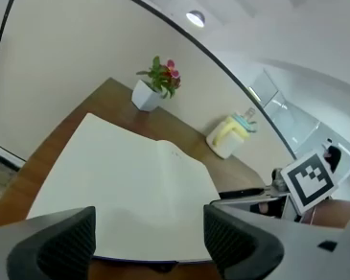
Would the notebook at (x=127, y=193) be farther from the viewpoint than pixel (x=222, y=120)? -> No.
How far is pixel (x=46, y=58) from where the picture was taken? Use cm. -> 34.0 centimeters.
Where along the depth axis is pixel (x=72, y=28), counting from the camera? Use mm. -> 318 millimeters.
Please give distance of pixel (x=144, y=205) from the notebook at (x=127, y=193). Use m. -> 0.024 meters.
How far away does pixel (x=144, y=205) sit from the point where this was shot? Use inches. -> 6.2 inches.
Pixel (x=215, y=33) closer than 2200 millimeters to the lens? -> No.
